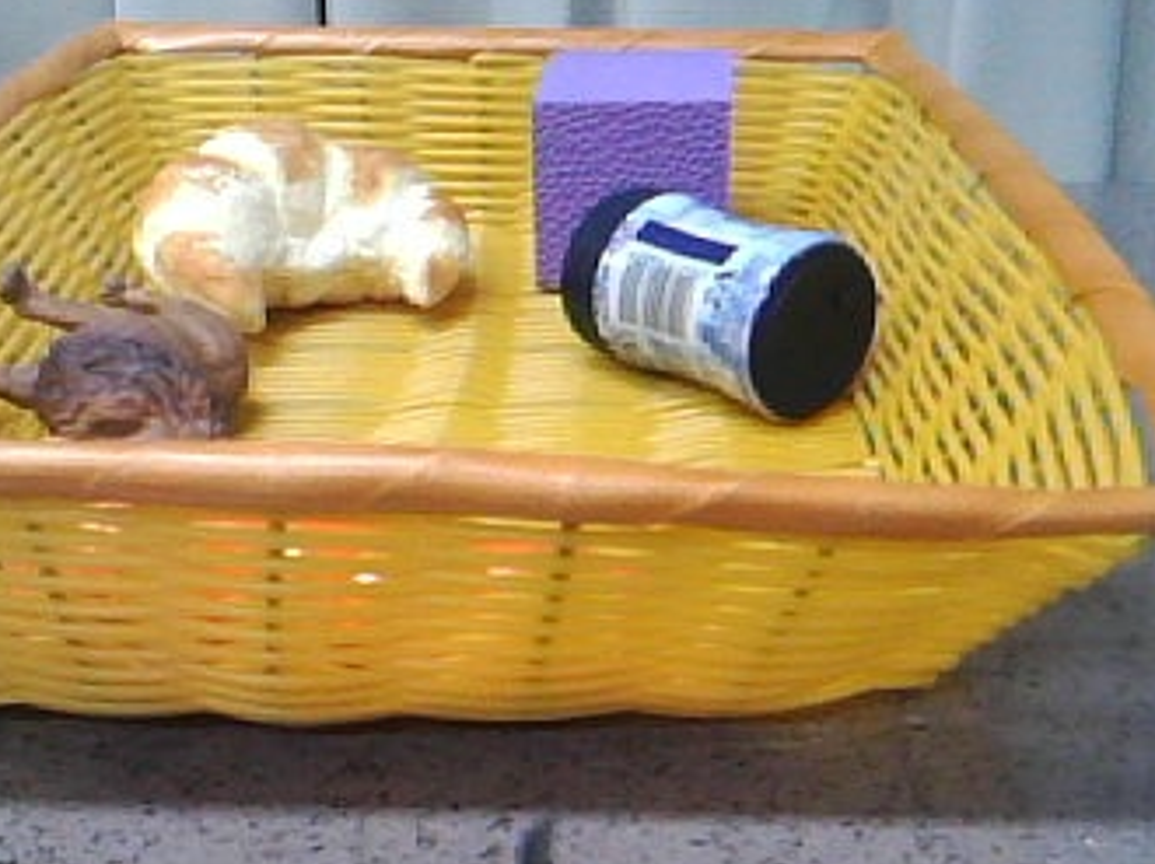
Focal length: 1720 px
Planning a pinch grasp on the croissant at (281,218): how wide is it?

5.3 centimetres.

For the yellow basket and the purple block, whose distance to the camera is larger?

The purple block.

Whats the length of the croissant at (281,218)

9.3 centimetres.

